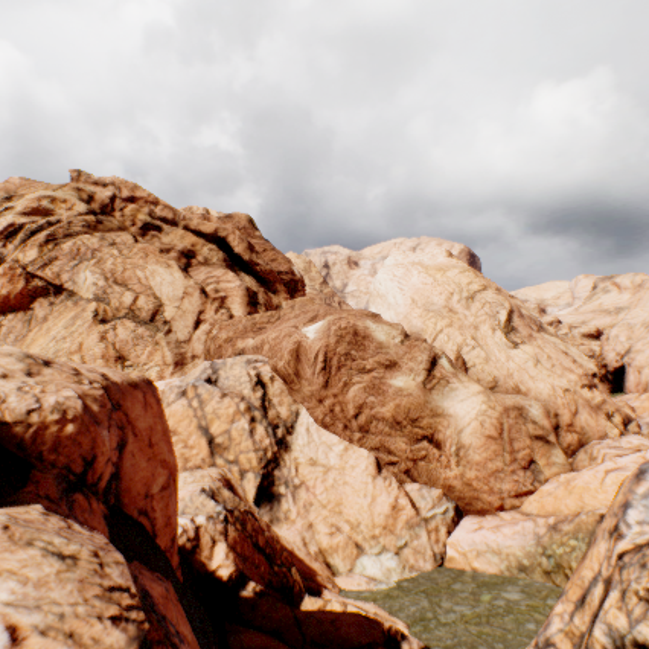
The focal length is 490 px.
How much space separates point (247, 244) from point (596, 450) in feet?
118

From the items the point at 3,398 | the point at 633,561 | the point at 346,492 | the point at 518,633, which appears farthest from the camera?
the point at 346,492

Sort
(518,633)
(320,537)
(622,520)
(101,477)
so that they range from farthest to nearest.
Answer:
(320,537) > (518,633) > (622,520) > (101,477)

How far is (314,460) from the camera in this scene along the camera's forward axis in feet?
94.0

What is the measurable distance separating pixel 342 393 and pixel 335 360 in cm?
211

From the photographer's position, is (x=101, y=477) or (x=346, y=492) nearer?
(x=101, y=477)

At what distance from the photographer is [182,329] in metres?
39.2

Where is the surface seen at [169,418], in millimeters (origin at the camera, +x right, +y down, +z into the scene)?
(-9056, 5499, 28764)

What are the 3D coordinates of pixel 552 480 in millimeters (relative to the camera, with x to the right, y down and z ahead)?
(13238, 9084, 28477)

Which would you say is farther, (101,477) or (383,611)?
(383,611)

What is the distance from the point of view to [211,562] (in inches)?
638

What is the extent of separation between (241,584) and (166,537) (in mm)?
7024

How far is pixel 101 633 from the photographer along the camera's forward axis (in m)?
3.39

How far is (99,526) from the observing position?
730 centimetres

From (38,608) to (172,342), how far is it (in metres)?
36.0

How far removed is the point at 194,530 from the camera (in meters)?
16.8

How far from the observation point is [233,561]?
1666 cm

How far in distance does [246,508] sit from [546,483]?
1840 centimetres

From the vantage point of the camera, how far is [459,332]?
37.1 m

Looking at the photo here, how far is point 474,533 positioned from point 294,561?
10.0 meters

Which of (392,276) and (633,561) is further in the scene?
(392,276)

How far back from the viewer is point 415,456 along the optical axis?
93.9 feet

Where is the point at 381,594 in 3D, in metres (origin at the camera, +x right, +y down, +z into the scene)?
(2.50, 11.83, 21.59)
